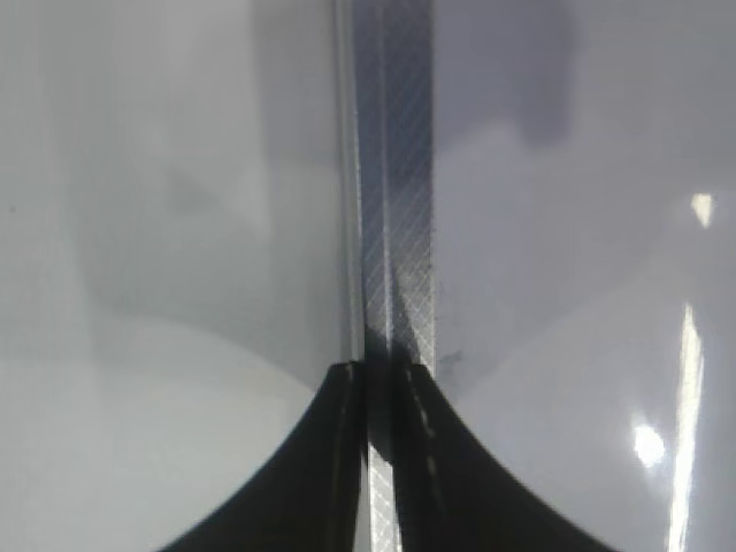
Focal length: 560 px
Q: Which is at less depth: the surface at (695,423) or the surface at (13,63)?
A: the surface at (13,63)
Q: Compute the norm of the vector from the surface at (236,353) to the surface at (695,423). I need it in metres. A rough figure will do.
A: 0.13 m
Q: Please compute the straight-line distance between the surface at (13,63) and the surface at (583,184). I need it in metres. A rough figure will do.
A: 0.12 m
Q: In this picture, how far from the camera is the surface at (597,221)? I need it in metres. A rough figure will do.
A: 0.14 m
